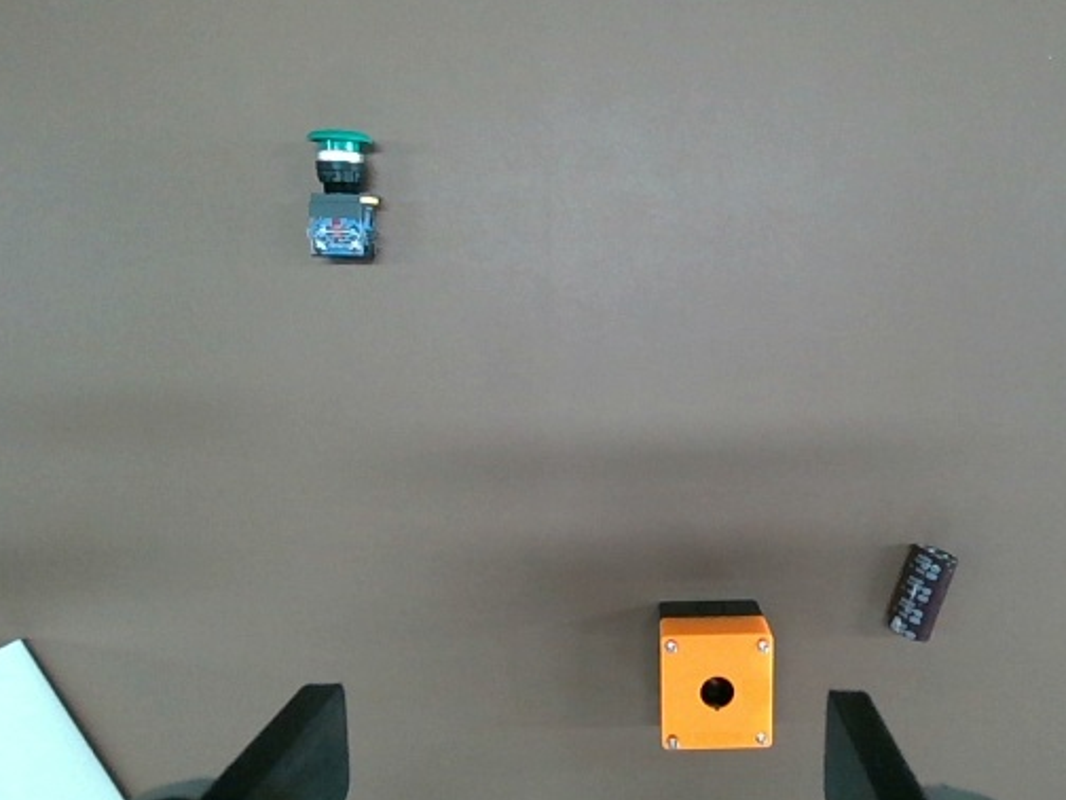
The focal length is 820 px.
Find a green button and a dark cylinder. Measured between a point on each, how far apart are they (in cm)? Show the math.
Green button: at (339, 191), depth ≈ 51.7 cm
Dark cylinder: at (923, 591), depth ≈ 55.8 cm
Gap across the image ≈ 46.5 cm
Depth gap = 55.8 − 51.7 = 4.1 cm
Total distance = √(gap across the image² + depth gap²) = √(46.5² + 4.1²) = 46.7 cm
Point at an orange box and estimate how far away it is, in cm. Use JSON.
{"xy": [718, 678], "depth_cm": 54.1}
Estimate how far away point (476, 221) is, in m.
0.544
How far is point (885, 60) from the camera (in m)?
0.534
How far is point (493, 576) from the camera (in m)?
0.578
